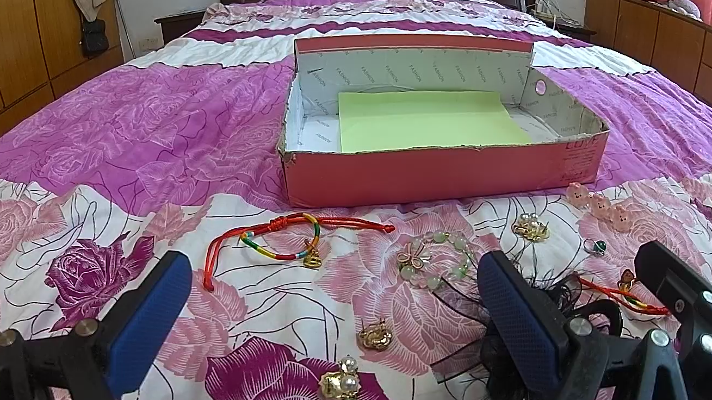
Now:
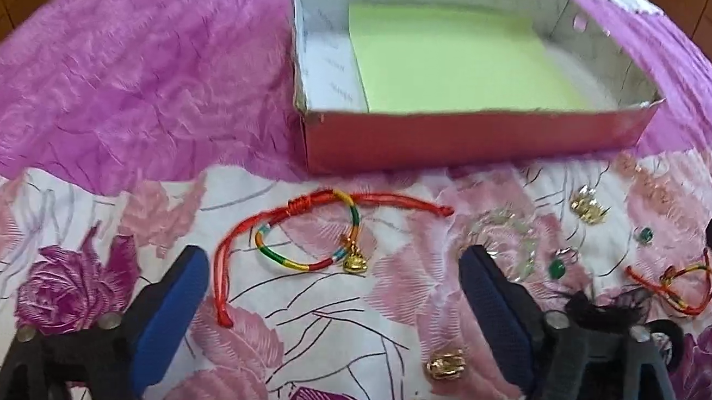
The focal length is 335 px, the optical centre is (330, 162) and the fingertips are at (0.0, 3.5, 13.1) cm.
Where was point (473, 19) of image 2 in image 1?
[446, 98]
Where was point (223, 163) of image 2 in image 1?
[226, 192]
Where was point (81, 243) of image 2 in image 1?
[112, 242]
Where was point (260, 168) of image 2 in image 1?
[253, 200]
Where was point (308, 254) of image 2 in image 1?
[278, 251]
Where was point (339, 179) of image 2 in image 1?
[311, 210]
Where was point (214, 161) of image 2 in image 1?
[220, 190]
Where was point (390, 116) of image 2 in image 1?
[345, 154]
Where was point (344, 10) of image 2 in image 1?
[335, 98]
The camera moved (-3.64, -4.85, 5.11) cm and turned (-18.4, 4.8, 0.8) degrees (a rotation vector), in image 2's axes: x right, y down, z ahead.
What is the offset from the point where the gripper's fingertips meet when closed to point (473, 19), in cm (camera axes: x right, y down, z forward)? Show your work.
In image 1: (446, 98)
Lens distortion: too large to triangulate
Depth ≈ 26.9 cm
Right of the camera ≈ 13.2 cm
Down from the camera ≈ -13.3 cm
From the fingertips = (right, down, depth) − fingertips = (13.2, -13.3, 26.9) − (0.0, 3.5, 13.1) = (13.2, -16.8, 13.8) cm
Between the fingers? no
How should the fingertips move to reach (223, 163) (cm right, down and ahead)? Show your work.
In image 1: (226, 192)
Lens distortion: small
With the camera's turn undone = (226, 192) rotated by (18.4, -4.8, -0.8) degrees = (191, 84)
Parallax in y = 84 − 163 = -79 px
Pixels from centre = 84 − 162 = -78 px
Depth = (focal length × move down − pixels from centre × move ahead) ÷ parallax = (335 × (-4.85) − (-78) × 5.11) ÷ (-79) = (-1624.75 − (-398.58)) ÷ (-79) = -1226.17 ÷ (-79) = 15.5 cm
Right of the camera ≈ -5.1 cm
Down from the camera ≈ 0.0 cm
From the fingertips = (right, down, depth) − fingertips = (-5.1, 0.0, 15.5) − (0.0, 3.5, 13.1) = (-5.1, -3.5, 2.4) cm
Between the fingers? no
